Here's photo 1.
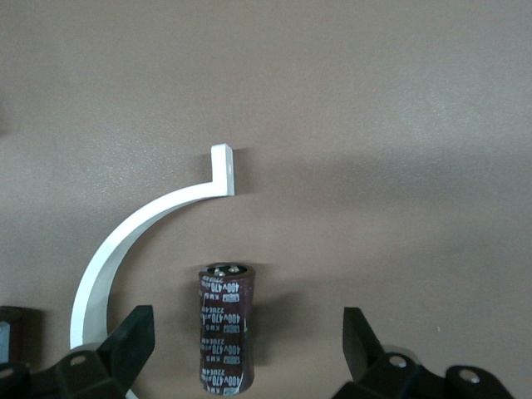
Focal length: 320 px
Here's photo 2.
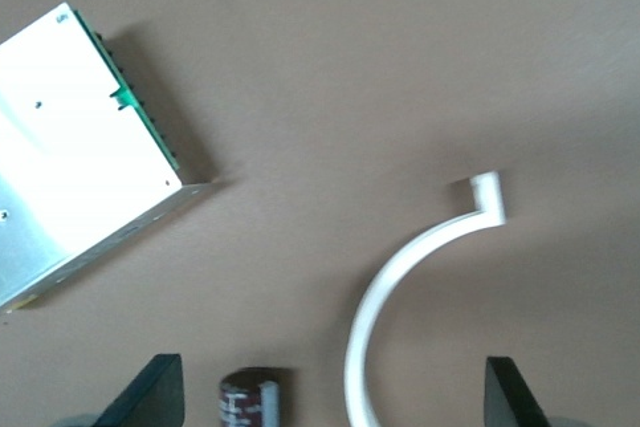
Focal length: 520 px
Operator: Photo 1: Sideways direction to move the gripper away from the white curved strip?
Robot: right
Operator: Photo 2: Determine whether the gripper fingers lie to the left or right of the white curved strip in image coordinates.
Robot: left
